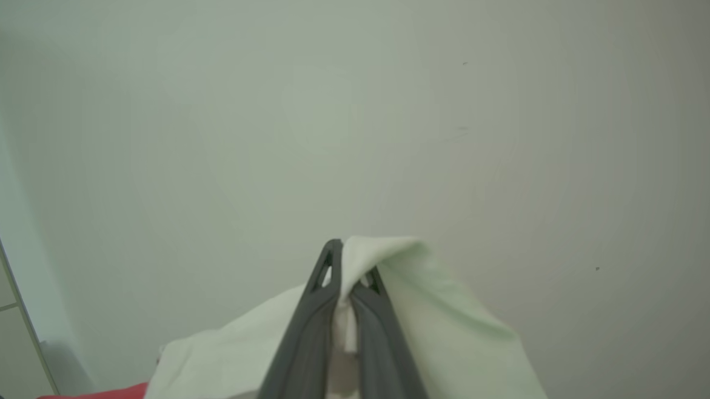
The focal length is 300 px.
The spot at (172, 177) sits 59.0 cm from the camera.
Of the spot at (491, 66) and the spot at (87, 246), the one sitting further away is the spot at (87, 246).
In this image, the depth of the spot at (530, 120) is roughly 45.6 cm.
